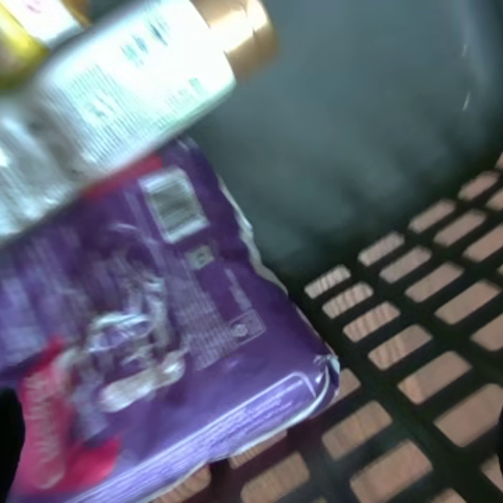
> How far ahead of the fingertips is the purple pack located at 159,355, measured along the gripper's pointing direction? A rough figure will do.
0.06 m
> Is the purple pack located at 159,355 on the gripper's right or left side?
Left
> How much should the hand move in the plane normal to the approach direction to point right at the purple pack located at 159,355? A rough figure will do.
Left by 0.03 m, down by 0.03 m
